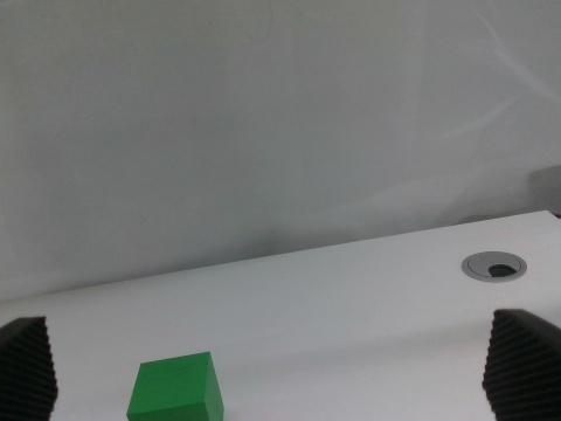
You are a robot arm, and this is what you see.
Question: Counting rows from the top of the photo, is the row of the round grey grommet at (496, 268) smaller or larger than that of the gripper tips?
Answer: Smaller.

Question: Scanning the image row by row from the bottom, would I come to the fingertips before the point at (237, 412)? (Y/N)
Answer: N.

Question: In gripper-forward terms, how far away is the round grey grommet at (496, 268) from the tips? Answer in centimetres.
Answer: 35.0 centimetres.

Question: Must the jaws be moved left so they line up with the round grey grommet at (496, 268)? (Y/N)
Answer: N.

